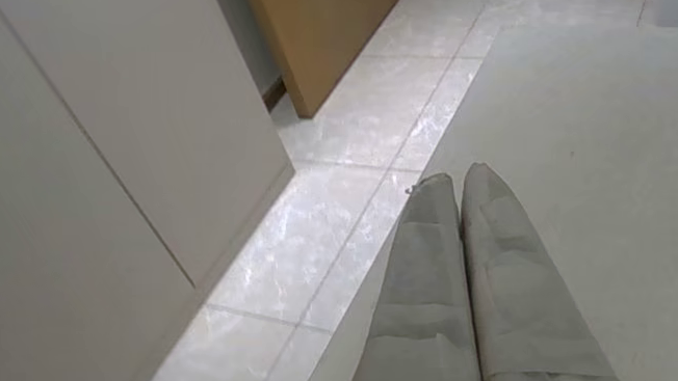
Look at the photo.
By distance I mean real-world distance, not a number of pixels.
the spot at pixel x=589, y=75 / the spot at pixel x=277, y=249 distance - 1.49 metres
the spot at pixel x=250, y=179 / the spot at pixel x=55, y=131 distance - 0.72 metres
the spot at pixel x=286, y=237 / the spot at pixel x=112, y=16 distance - 0.85 metres
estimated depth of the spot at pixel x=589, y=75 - 0.75 metres
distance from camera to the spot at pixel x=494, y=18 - 2.69 metres
